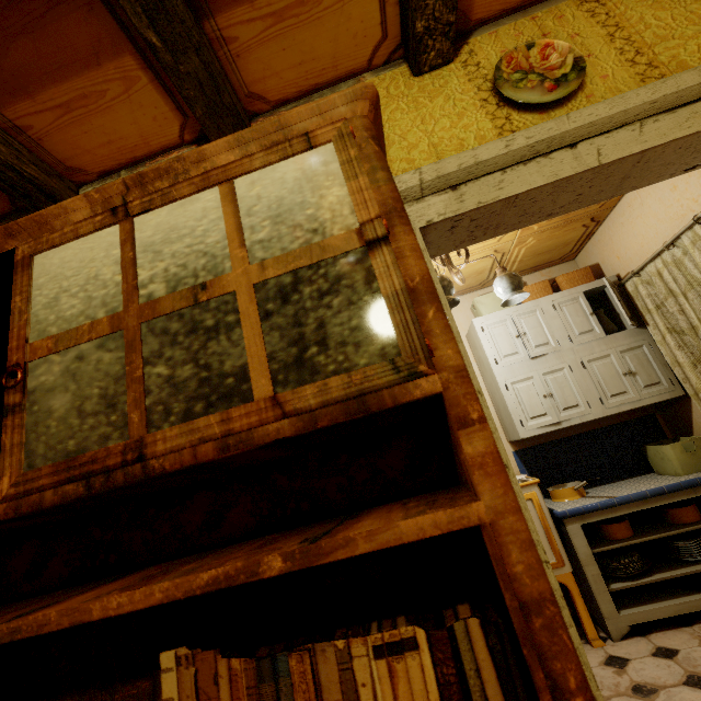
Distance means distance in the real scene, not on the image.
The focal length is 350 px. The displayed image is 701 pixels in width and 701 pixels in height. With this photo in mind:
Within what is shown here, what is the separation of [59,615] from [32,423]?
1.18 feet

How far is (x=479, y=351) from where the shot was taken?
11.0ft

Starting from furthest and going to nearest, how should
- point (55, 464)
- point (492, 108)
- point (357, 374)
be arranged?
1. point (492, 108)
2. point (55, 464)
3. point (357, 374)

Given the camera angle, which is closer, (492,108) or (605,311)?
(492,108)

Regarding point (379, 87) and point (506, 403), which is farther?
point (506, 403)

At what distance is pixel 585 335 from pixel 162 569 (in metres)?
3.38

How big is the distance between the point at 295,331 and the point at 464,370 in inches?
12.2

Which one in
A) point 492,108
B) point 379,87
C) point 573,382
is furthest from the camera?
point 573,382

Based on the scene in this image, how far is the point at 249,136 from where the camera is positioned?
79 centimetres

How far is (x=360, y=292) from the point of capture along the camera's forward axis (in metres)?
0.65

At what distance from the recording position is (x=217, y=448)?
0.62m

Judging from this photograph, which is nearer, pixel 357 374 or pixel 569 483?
pixel 357 374

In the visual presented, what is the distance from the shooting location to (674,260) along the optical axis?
2412 mm

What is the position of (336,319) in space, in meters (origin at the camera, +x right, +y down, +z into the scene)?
(-0.03, -0.06, 0.65)

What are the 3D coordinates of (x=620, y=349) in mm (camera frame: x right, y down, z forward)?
(2254, -5, 2926)

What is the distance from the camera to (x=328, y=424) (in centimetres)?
59

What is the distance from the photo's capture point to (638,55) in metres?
1.21

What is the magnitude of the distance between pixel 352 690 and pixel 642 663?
8.35 feet

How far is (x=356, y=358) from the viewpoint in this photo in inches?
24.4

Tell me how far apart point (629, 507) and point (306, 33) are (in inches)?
132

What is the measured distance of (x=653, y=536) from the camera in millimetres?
2449

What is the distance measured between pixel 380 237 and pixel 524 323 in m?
2.86

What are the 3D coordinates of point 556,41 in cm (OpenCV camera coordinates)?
(74, -110, 125)
